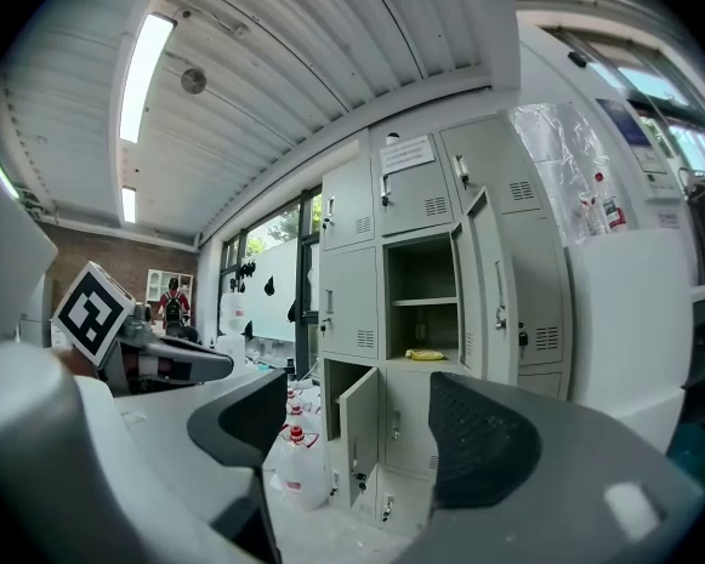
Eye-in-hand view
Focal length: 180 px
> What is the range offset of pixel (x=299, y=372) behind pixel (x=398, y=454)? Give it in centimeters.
120.7
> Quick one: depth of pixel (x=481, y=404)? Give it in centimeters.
4.6
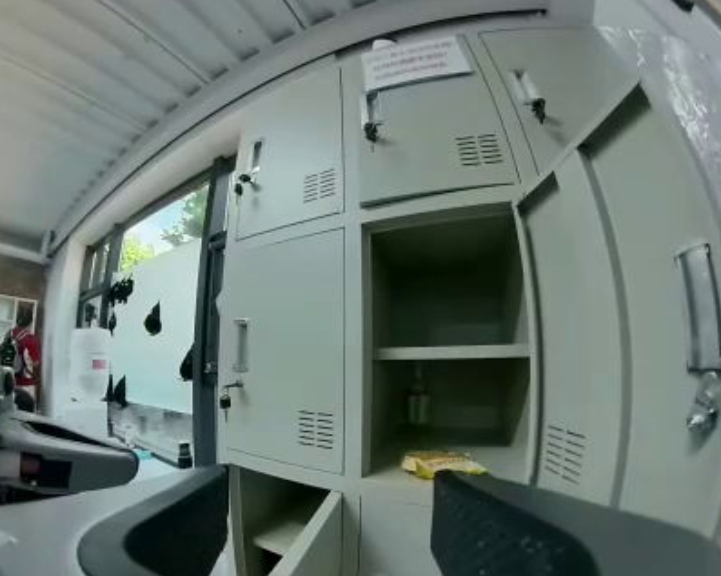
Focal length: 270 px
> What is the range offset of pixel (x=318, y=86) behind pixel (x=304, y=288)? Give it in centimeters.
12.4
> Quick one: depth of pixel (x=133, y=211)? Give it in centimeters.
220.0
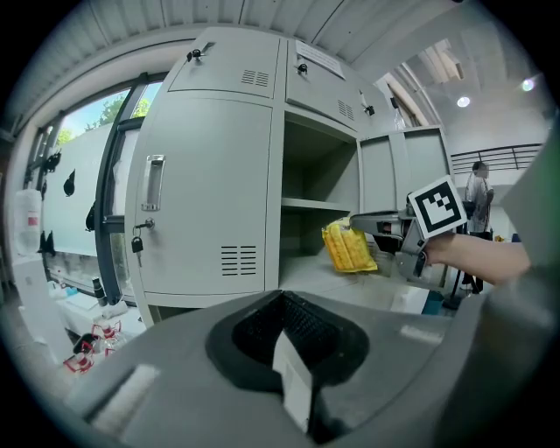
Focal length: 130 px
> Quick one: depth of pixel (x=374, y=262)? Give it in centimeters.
24.8
